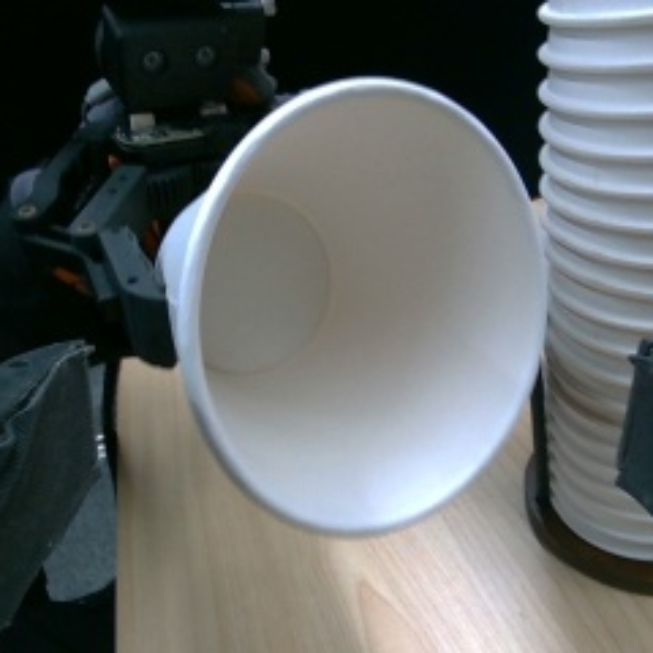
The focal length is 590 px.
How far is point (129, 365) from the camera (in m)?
0.53
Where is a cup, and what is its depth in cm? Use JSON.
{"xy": [371, 314], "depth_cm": 18.5}
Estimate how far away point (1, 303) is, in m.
0.28
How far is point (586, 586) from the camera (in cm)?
27.3
